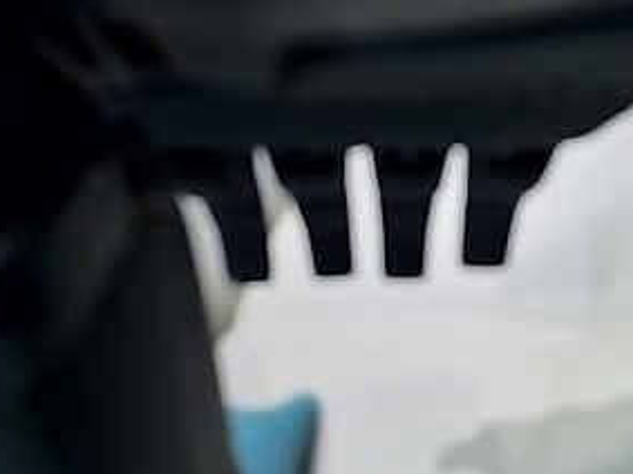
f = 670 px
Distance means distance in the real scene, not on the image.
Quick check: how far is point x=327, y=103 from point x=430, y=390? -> 0.261 meters
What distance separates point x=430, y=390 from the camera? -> 0.307 meters
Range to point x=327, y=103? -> 0.065 meters
